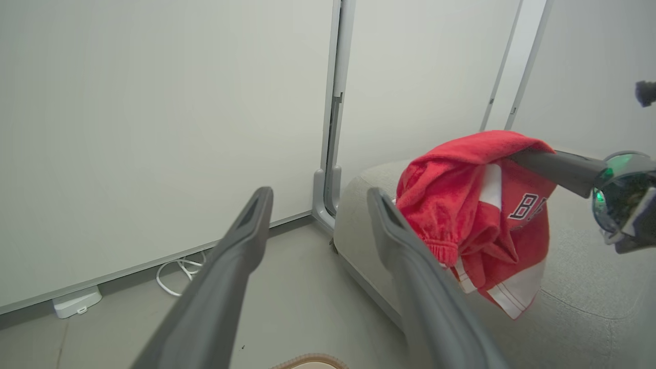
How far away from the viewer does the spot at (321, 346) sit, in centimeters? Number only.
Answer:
56
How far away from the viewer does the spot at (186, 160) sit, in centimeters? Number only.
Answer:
60
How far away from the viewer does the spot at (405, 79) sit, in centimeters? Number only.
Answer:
93
